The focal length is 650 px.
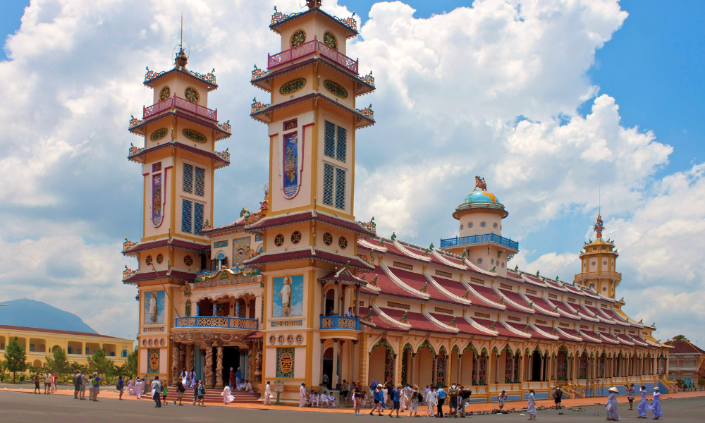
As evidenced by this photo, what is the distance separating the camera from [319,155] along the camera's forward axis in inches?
1398

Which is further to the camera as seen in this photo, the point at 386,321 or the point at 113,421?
the point at 386,321

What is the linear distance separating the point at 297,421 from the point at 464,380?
86.8 feet

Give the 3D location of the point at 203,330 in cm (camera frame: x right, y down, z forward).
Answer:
(-848, 680, 3688)

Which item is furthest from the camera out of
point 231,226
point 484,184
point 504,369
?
point 484,184

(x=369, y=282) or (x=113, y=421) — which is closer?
(x=113, y=421)

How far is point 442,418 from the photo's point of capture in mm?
28562

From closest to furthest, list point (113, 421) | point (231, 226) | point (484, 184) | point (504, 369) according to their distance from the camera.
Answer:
point (113, 421), point (231, 226), point (504, 369), point (484, 184)

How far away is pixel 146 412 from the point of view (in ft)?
82.6

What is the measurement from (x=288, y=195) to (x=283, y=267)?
4025mm

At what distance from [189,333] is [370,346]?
10.5m

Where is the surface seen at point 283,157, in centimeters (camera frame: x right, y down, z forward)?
(-394, -306, 3678)

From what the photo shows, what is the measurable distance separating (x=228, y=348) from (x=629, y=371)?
4968cm

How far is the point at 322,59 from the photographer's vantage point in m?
35.7

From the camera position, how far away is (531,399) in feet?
97.3

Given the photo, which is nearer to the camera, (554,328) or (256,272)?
(256,272)

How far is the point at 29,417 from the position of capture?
66.7 ft

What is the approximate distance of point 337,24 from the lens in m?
38.4

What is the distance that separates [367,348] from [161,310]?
15.4 m

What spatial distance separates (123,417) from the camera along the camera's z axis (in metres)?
22.1

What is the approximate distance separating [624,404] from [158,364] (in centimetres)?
3328

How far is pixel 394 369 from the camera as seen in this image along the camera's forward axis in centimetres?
3659

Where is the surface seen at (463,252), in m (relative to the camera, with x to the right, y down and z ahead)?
(9.57, 3.49, 55.91)
